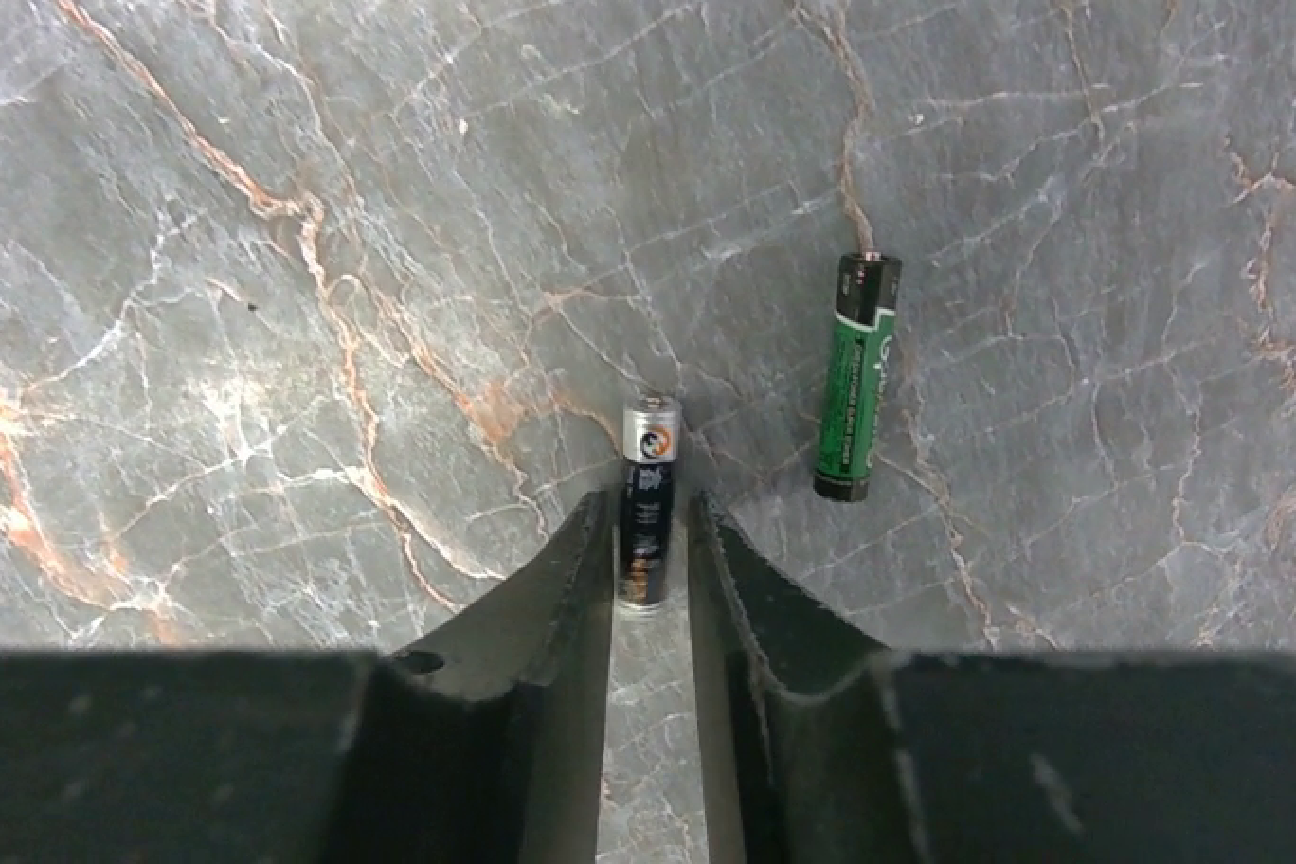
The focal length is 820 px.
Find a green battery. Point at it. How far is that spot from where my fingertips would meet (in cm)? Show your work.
Where the fingertips would meet: at (650, 504), depth ≈ 15.0 cm
Green battery: at (857, 372), depth ≈ 13.6 cm
Forward = object depth − fingertip depth = 13.6 − 15.0 = -1.4 cm
Right of the fingertips ≈ 3.4 cm
Down from the fingertips ≈ -2.3 cm
Distance = √(forward² + right² + down²) = √((-1.4)² + 3.4² + (-2.3)²) = 4.3 cm
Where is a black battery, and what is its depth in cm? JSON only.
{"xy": [647, 470], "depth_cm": 14.5}
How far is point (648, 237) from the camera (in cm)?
13.6
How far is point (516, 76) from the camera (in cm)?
12.7
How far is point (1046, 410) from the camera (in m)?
0.149
